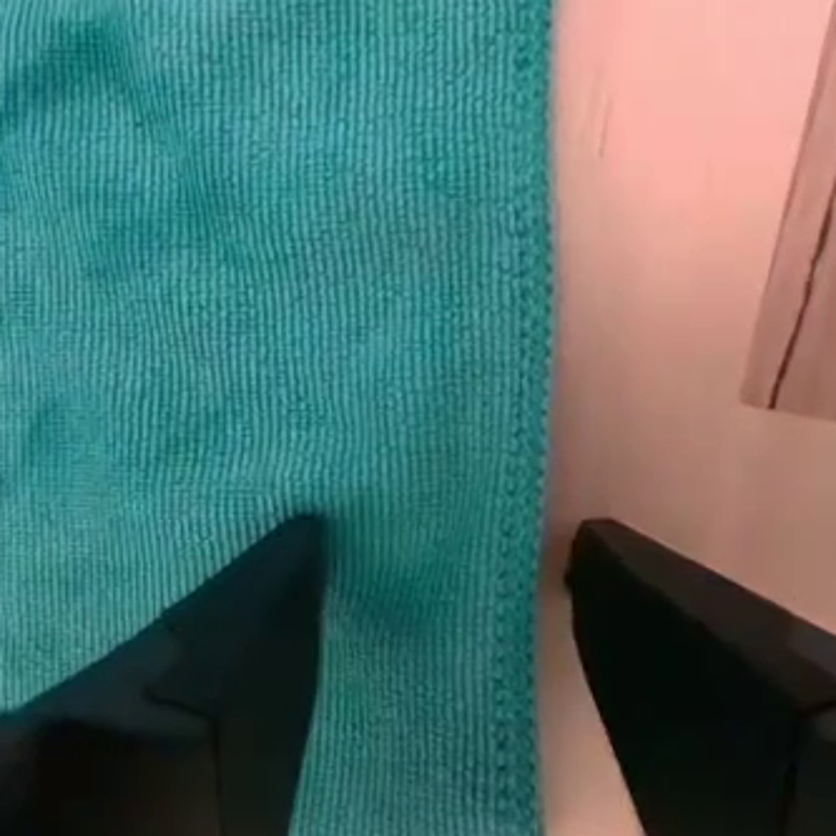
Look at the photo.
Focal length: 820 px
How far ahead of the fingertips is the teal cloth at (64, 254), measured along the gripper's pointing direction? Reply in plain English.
0.7 centimetres forward.
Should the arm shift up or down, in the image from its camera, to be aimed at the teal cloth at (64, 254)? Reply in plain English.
It's up.
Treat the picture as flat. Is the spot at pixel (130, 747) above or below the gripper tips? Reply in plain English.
In the picture, the spot at pixel (130, 747) is below the gripper tips.
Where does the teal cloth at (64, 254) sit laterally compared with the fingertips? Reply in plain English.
Close to 5.0 centimetres to the left.
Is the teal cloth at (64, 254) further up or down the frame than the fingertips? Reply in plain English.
The teal cloth at (64, 254) is further up in the frame.
